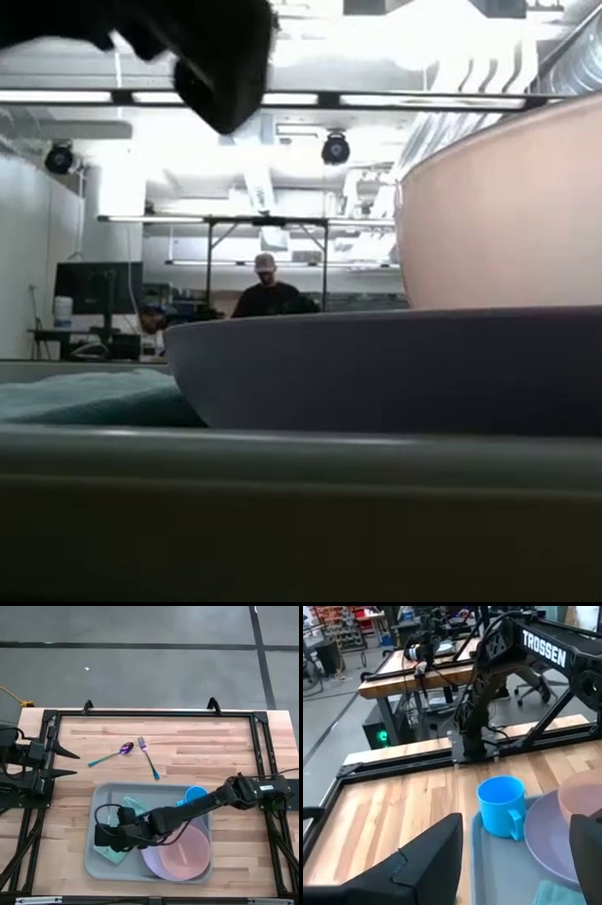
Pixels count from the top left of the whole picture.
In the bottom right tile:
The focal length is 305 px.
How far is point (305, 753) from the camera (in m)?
3.080
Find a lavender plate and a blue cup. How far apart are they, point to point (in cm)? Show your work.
Lavender plate: pixel (552, 836), depth ~ 55.3 cm
Blue cup: pixel (501, 805), depth ~ 51.6 cm
Offset across the image ~ 11.2 cm
Depth offset = 55.3 - 51.6 = 3.7 cm
Distance = sqrt(offset across the image**2 + depth offset**2) = sqrt(11.2**2 + 3.7**2) = 11.8 cm
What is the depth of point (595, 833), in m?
0.089
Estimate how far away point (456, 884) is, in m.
0.094
